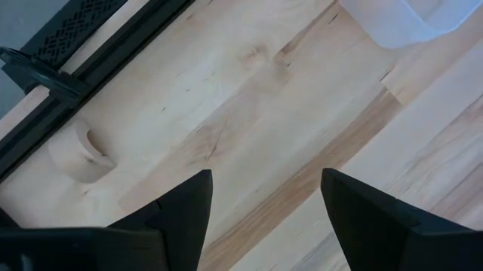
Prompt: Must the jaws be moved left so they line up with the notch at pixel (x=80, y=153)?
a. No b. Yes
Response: b

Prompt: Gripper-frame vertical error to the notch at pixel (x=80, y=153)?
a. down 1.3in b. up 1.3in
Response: a

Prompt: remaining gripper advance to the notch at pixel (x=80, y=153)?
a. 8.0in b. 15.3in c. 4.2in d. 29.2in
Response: c

